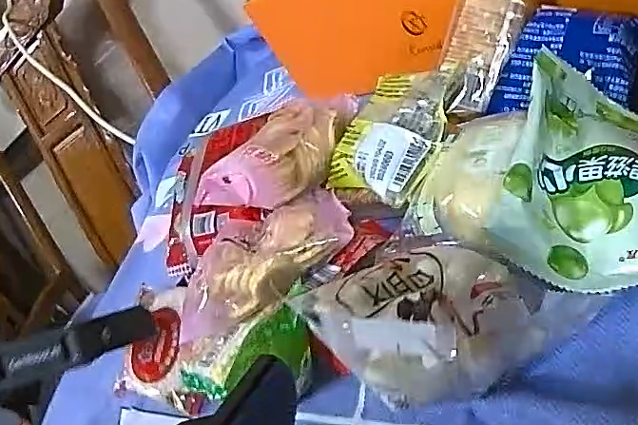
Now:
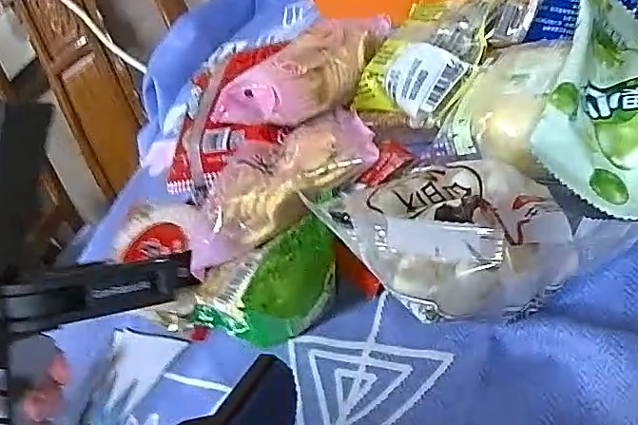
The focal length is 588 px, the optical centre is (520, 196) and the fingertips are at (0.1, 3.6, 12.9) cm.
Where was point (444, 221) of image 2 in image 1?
[403, 319]
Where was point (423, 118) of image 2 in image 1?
[392, 197]
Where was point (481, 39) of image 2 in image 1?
[441, 115]
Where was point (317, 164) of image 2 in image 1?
[296, 243]
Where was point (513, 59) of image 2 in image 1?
[475, 134]
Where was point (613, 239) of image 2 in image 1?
[574, 314]
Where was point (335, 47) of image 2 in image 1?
[305, 128]
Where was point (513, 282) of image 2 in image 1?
[475, 369]
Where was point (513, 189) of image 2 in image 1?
[471, 276]
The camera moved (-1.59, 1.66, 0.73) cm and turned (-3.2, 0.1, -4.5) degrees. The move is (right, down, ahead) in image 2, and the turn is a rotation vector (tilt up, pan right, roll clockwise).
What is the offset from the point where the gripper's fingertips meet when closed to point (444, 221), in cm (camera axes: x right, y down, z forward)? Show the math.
Same point in image 1: (403, 319)
Lens distortion: small
Without the rotation = (403, 319) rotated by (3.2, -0.1, 4.5) degrees = (395, 276)
Parallax in y = 276 − 221 = 55 px
Pixels from centre = 276 − 196 = 80 px
Depth = (focal length × move down − pixels from centre × move ahead) / parallax = (588 × 1.66 − 80 × 0.73) / 55 = (976.08 − 58.4) / 55 = 917.68 / 55 = 16.7 cm
Right of the camera = (x − centre x) × depth / focal length = (444 − 520) × 16.7 / 588 = -2.2 cm
Down from the camera = (y − centre y) × depth / focal length = (221 − 196) × 16.7 / 588 = 0.7 cm
Offset = (right, down, depth) − fingertips = (-2.2, 0.7, 16.7) − (0.1, 3.6, 12.9) = (-2.3, -2.9, 3.8) cm
Is that point where the fingertips would close? no
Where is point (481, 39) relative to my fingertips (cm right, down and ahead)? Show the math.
Same point in image 1: (441, 115)
Lens distortion: too large to triangulate
Depth by eye ≈ 27.2 cm
Right of the camera ≈ -1.8 cm
Down from the camera ≈ -7.5 cm
Offset = (right, down, depth) − fingertips = (-1.8, -7.5, 27.2) − (0.1, 3.6, 12.9) = (-1.9, -11.1, 14.3) cm
Is that point where the fingertips would close? no
